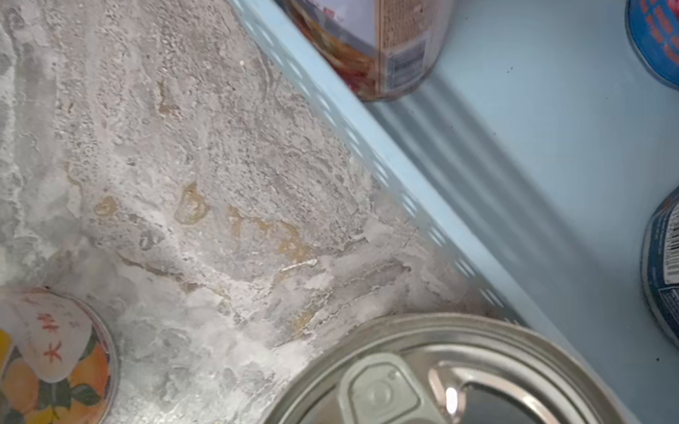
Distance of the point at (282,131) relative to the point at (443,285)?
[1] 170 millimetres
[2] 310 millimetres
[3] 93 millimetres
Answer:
[3]
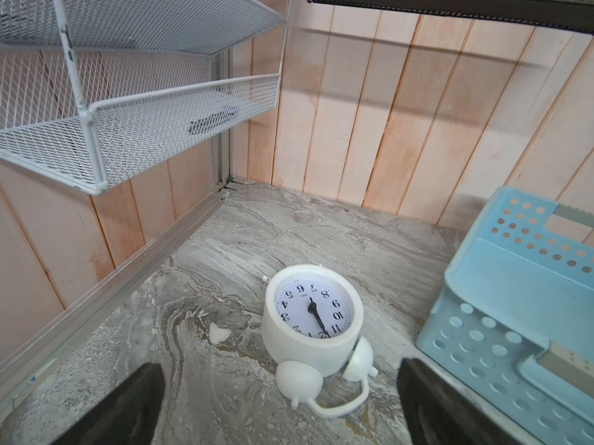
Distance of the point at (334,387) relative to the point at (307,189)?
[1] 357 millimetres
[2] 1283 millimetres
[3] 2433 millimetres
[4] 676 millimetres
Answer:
[1]
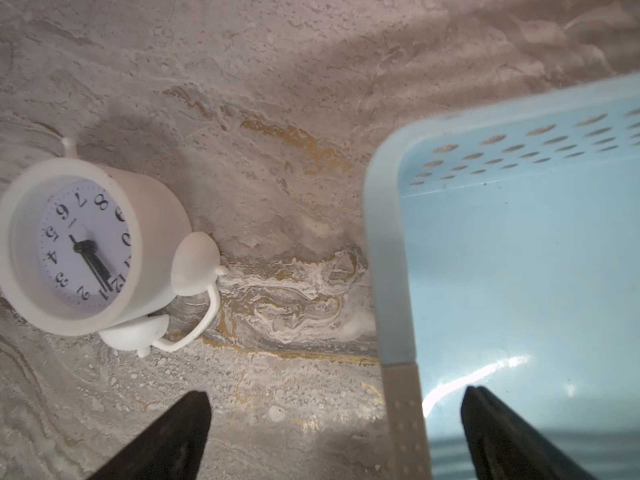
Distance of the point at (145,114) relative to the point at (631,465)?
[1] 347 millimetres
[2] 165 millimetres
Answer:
[1]
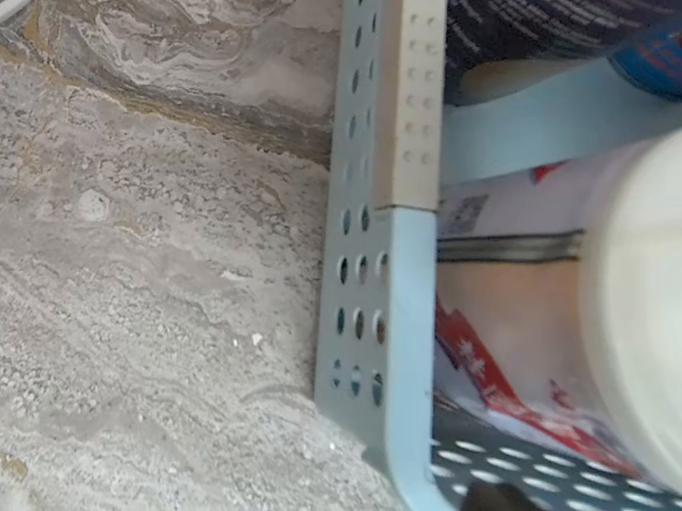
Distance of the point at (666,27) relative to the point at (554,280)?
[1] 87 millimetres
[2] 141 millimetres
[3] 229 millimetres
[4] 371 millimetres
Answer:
[1]
